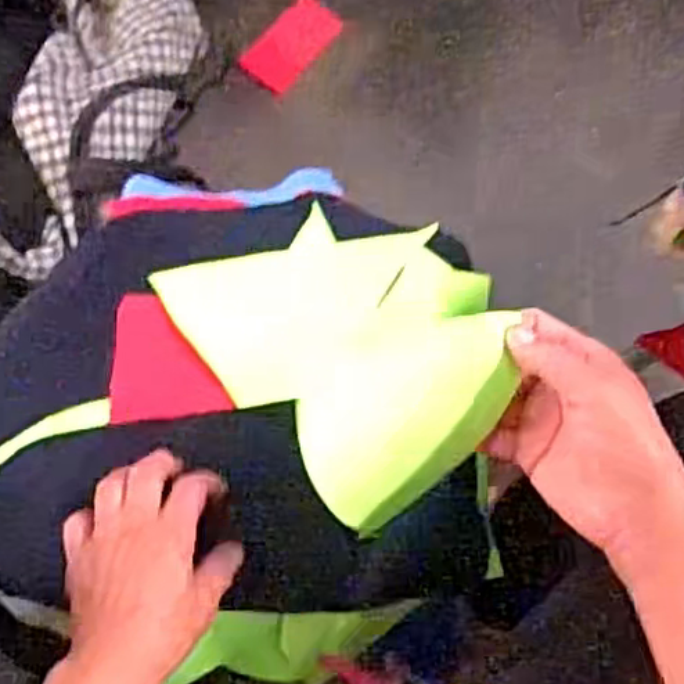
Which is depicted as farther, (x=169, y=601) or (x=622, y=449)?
(x=169, y=601)

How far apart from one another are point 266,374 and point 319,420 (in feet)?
0.165

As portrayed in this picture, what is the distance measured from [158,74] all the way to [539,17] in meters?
0.510

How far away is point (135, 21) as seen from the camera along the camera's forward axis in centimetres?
100.8

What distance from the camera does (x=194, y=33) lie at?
40.49 inches

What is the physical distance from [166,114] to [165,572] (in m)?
0.651

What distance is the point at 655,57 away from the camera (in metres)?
1.127

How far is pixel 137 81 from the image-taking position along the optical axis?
0.961m

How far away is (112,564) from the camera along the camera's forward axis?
1.606 feet

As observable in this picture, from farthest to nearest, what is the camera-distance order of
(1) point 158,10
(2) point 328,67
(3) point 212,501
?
(2) point 328,67 → (1) point 158,10 → (3) point 212,501

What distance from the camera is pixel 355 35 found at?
3.676 ft

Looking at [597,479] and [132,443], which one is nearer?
[597,479]

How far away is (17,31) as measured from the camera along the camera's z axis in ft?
3.253

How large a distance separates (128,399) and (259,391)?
8.6 centimetres

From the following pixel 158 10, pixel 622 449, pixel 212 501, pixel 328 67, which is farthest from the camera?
pixel 328 67

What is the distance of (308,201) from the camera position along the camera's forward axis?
644 millimetres

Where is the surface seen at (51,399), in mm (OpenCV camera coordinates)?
(-193, 39, 592)

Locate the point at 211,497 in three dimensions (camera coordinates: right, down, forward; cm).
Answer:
(-8.0, 9.6, 54.4)

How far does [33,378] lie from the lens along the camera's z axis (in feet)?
1.955

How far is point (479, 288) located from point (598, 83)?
0.630 m

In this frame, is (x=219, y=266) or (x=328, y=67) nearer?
(x=219, y=266)

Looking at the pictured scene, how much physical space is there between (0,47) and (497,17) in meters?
0.616

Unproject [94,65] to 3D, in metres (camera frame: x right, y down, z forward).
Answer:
(-0.261, -0.289, 0.963)
